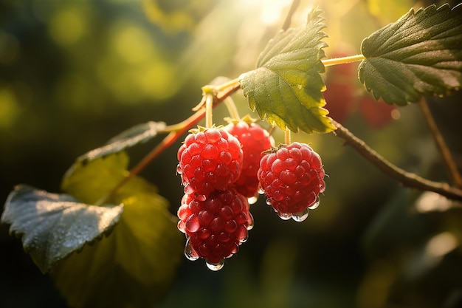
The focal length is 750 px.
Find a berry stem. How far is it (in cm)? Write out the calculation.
Pixel: (173, 137)
Edge pixels: (96, 204), (238, 83)
Size in the image = sqrt((238 - 96)^2 + (204 - 83)^2) = 187 px
Physical size: about 6.0 cm
Distance = focal length * physical size / size in the image = 750 * 6.0 / 187 = 24.1 cm
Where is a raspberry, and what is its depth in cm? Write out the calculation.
Pixel: (215, 225)
Edge pixels: (191, 259), (237, 192)
Size in the image = sqrt((237 - 191)^2 + (259 - 192)^2) = 81 px
Physical size: about 2.1 cm
Distance = focal length * physical size / size in the image = 750 * 2.1 / 81 = 19.4 cm
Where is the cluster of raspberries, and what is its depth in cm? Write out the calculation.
Pixel: (239, 185)
Edge pixels: (178, 221), (308, 146)
Size in the image = sqrt((308 - 178)^2 + (221 - 146)^2) = 150 px
Physical size: about 3.9 cm
Distance = focal length * physical size / size in the image = 750 * 3.9 / 150 = 19.5 cm
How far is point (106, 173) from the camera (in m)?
0.276
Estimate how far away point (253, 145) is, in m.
0.213
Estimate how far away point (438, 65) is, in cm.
18.1
